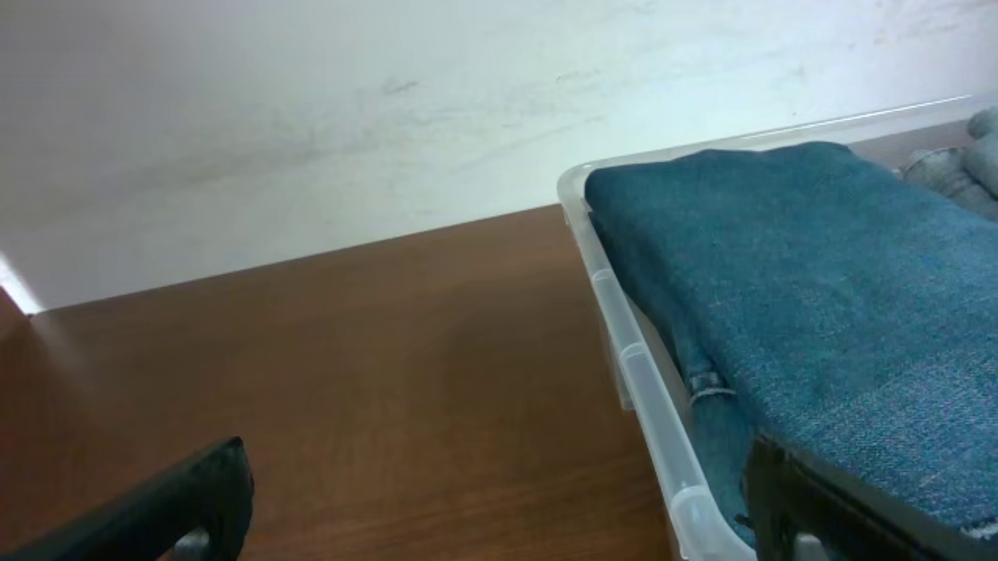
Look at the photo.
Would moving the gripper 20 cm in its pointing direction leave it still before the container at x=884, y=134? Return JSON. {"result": true}
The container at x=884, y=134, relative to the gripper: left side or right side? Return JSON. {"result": "right"}
